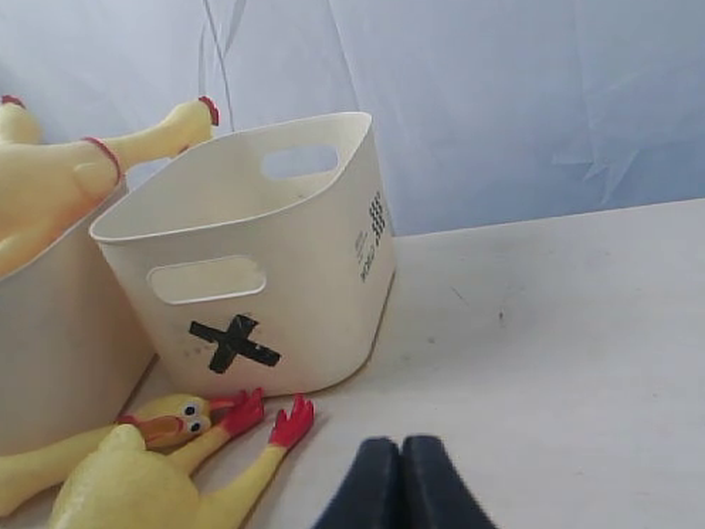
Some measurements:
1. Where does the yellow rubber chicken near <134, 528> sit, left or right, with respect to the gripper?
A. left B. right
A
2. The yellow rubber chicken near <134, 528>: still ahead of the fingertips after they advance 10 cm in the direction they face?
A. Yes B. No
A
